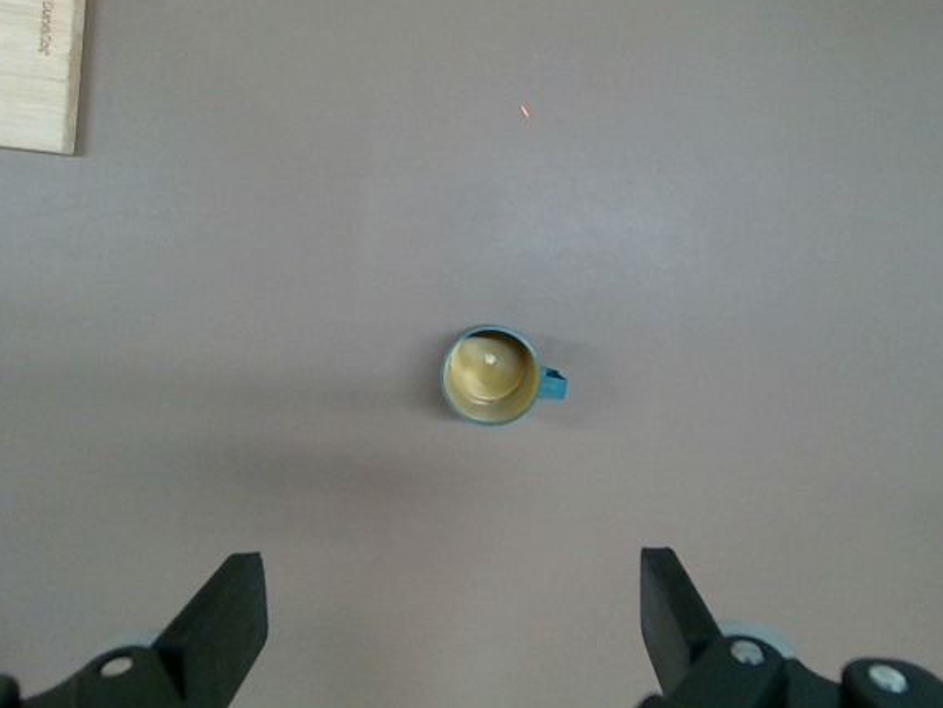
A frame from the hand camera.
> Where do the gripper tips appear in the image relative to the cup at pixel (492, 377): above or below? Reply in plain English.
In the image, the gripper tips are below the cup at pixel (492, 377).
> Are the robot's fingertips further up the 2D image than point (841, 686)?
Yes.
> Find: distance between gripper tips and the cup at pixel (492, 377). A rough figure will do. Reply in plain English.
My estimate: 18 inches.
